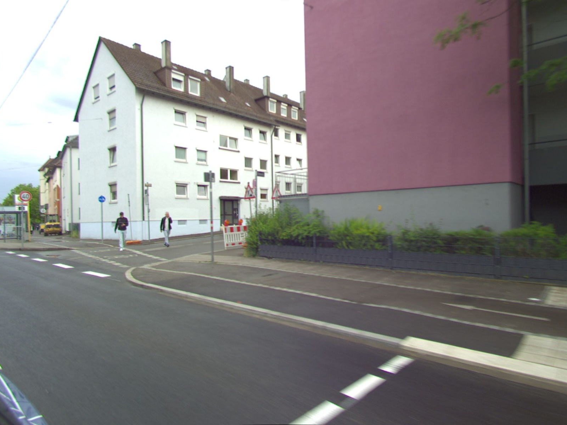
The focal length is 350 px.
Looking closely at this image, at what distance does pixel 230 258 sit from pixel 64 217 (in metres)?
42.9

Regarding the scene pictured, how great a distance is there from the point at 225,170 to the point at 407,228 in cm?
2352

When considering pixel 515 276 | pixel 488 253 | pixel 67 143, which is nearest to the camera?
pixel 515 276

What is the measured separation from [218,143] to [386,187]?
2066 centimetres

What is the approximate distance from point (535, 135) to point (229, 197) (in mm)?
21864

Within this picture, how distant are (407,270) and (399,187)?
241cm

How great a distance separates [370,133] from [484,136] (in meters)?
3.13

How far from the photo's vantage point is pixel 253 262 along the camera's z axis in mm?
10751

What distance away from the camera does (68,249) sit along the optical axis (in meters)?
19.5

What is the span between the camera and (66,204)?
4259 centimetres

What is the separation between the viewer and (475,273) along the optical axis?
805 centimetres

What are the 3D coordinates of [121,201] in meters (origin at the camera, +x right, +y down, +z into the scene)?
(-11.48, -0.76, 25.11)

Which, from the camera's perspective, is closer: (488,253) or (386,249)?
(488,253)

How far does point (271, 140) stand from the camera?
110 feet

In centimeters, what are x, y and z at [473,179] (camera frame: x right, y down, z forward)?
(479, -80, 887)

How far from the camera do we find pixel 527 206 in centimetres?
943

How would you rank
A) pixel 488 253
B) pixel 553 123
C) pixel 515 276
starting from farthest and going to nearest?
pixel 553 123 → pixel 488 253 → pixel 515 276

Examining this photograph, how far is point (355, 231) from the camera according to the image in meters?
10.3

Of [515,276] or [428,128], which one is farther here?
[428,128]

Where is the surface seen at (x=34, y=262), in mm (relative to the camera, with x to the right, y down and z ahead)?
(-9373, 1823, 13442)

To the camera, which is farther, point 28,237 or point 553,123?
point 28,237

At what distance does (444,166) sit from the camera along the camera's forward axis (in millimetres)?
9338

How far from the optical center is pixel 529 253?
25.4ft
